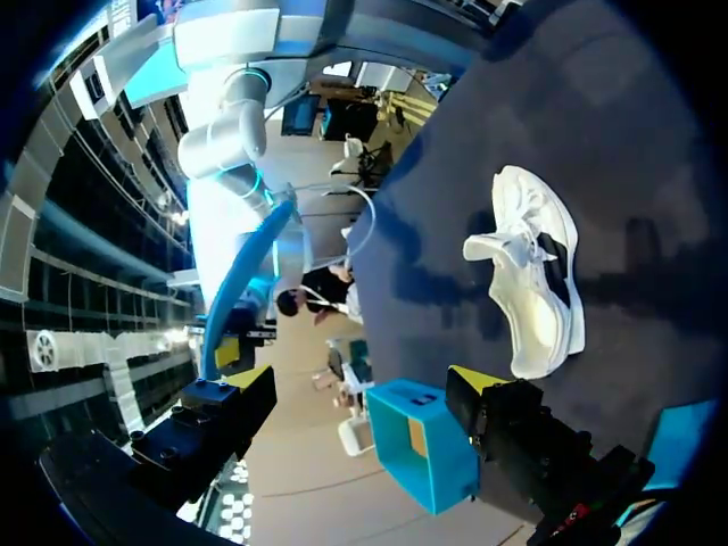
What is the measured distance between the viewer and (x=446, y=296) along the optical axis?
1.717 feet

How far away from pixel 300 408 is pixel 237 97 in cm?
266.9

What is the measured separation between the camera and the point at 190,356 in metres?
5.028

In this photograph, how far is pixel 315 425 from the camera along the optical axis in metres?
2.327

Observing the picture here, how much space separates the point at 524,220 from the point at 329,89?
292.3cm

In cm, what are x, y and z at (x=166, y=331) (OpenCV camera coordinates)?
(-472.7, 127.3, 431.4)

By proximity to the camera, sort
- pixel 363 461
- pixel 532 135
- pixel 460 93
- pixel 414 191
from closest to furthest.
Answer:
pixel 532 135 → pixel 460 93 → pixel 414 191 → pixel 363 461

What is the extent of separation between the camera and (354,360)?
202.7cm

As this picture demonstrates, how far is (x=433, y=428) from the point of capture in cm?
39.2

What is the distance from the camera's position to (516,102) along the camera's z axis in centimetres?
24.8

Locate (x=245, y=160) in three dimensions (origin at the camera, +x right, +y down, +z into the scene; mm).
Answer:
(-231, -235, 396)

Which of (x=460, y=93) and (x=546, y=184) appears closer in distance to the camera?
(x=546, y=184)

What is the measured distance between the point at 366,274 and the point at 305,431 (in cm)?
226.1

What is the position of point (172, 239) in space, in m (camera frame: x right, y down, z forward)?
(-4.764, -0.997, 4.620)

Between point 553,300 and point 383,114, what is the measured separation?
2.583 meters

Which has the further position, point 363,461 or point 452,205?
point 363,461

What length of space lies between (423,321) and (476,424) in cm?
57.2

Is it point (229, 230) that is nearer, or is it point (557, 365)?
point (557, 365)

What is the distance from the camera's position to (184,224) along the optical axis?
194.45 inches

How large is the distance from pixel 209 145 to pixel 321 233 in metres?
2.023

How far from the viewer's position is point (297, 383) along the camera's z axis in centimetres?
229.1

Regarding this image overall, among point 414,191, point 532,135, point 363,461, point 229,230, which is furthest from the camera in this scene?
point 363,461

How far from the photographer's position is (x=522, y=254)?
0.679ft
